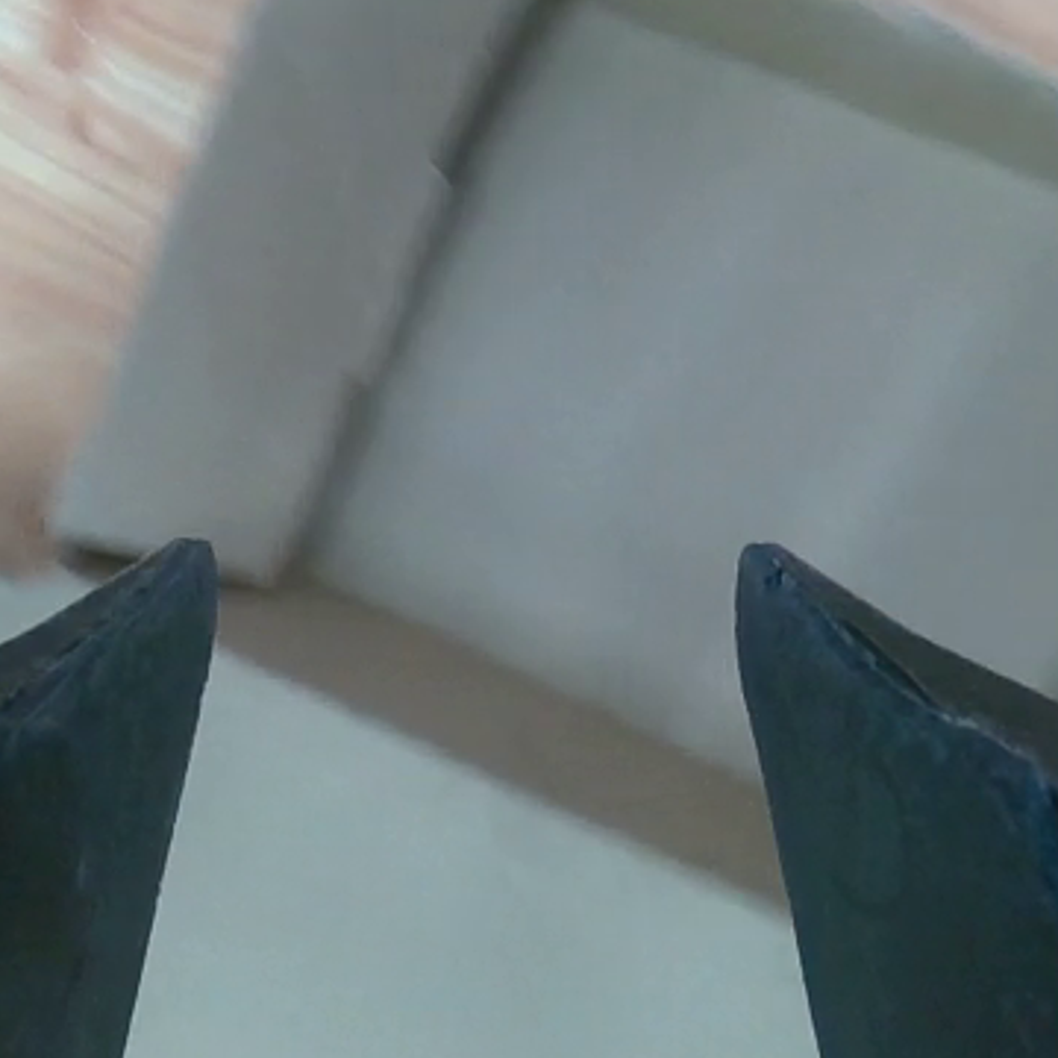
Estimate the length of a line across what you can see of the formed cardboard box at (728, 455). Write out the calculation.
Actual span ≈ 19.3 cm
Endpoints: (629, 720), (894, 13)
Apparent span = sqrt((894 - 629)^2 + (720 - 13)^2) = 755 px
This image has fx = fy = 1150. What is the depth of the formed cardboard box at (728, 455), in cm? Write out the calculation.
Distance = focal length * actual span / apparent span = 1150 * 19.3 / 755 = 29.4 cm
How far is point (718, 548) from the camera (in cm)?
31.2
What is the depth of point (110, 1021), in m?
0.11
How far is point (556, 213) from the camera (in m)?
0.32
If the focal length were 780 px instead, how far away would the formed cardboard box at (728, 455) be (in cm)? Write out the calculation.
Distance = focal length * actual span / apparent span = 780 * 19.3 / 755 = 19.9 cm
